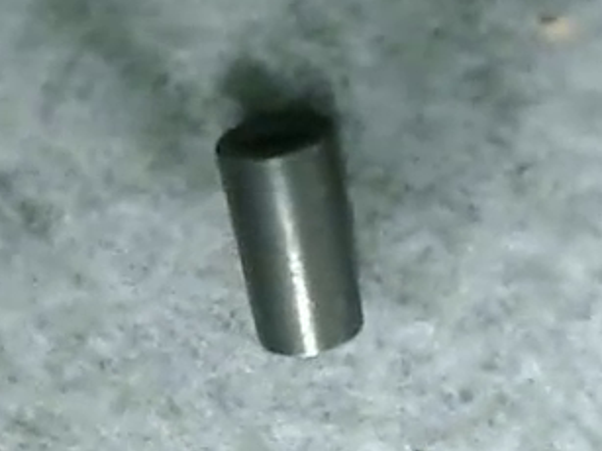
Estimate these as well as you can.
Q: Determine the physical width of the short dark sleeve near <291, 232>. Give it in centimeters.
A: It's about 1.8 cm across.
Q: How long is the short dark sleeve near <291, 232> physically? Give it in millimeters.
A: Estimated 38 mm.
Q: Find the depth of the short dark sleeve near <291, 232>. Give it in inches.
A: 5.1 in from the camera.
